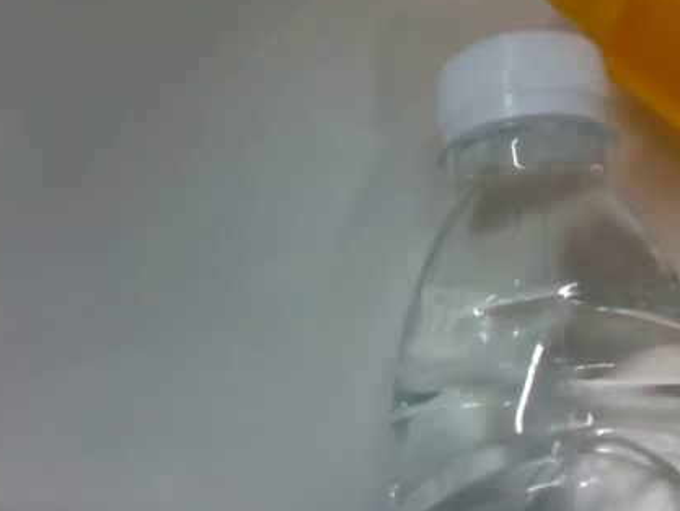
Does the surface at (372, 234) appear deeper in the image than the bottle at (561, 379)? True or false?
True
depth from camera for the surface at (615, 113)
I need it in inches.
Its depth is about 8.6 inches.
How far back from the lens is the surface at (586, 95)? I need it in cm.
17.9 centimeters from the camera.
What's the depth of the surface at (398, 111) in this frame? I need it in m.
The surface at (398, 111) sits about 0.219 meters away.
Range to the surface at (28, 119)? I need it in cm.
Around 21.6 centimeters.
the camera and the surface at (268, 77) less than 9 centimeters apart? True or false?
False
